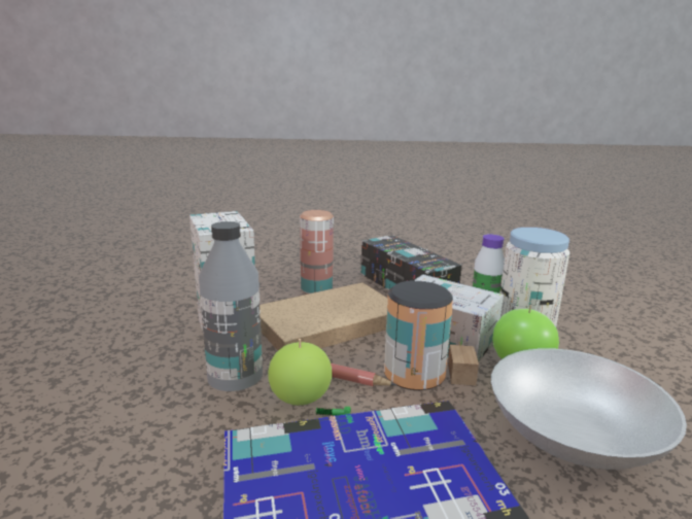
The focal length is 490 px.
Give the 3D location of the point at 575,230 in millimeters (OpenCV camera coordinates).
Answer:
(579, -74, 1222)

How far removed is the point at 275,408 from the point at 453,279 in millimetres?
367

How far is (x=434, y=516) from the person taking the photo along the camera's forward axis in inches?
15.04

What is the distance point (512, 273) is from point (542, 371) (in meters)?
0.153

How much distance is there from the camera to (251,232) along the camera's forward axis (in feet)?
2.004

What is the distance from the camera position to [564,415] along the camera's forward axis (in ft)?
1.698

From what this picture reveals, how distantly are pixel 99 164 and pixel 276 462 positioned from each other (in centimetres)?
185.5

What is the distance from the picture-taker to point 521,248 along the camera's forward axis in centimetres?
65.0

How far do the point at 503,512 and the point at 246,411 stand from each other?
272mm

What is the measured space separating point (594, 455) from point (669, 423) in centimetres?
11.7

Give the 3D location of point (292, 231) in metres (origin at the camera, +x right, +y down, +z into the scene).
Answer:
(-0.123, -0.066, 1.160)

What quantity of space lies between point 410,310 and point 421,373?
0.256 ft

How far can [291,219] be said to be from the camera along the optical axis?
1.254 meters

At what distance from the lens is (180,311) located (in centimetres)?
75.0

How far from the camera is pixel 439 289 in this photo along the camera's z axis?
0.564 metres

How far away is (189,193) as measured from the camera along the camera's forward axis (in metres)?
1.517

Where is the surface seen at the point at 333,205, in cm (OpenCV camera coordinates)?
(-3.6, -15.4, 141.1)

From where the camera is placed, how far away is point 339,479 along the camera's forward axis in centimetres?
41.8
